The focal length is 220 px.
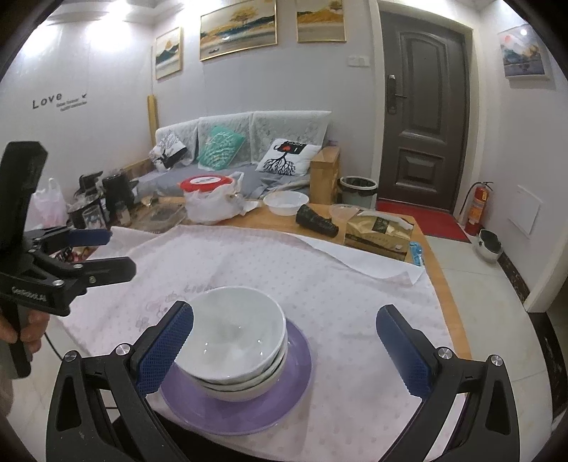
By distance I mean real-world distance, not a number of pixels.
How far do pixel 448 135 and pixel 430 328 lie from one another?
6.732 feet

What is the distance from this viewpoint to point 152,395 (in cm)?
20.9

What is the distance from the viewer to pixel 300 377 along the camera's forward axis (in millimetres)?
223

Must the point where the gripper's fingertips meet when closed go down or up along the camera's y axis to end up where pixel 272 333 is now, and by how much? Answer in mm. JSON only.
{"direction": "down", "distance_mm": 54}

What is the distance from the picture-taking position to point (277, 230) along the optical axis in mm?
594

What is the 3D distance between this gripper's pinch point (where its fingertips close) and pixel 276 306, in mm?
90

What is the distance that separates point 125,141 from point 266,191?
5.867 ft

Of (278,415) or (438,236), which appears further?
(438,236)

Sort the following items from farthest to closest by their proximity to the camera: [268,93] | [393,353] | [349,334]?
[268,93] → [349,334] → [393,353]

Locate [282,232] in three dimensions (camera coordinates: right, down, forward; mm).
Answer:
(-2, -26, 543)

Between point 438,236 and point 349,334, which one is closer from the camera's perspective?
point 349,334

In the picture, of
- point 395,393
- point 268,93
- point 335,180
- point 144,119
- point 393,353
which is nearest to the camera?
point 393,353

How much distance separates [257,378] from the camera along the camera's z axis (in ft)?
0.547

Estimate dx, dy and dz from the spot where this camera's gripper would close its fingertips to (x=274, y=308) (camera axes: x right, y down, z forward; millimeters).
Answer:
(-10, 30, 85)

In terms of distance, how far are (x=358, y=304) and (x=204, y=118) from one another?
2.078 m

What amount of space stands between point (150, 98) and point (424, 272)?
2820mm

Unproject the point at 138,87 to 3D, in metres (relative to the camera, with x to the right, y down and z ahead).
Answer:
(-1.584, -1.702, 1.543)

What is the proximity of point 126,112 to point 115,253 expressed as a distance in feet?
6.783

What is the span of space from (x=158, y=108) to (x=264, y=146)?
1.480 m

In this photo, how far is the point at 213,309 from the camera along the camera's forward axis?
0.236 meters

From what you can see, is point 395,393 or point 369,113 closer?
point 395,393

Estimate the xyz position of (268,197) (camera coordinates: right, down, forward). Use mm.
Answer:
(-48, -148, 712)

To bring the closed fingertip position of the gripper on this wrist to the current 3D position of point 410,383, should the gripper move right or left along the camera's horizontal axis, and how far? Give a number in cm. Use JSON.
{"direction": "right", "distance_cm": 5.0}

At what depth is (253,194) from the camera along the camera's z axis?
118.2cm

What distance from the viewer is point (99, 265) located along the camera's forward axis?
11.0 centimetres

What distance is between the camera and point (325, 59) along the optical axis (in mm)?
1274

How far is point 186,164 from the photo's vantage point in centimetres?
192.3
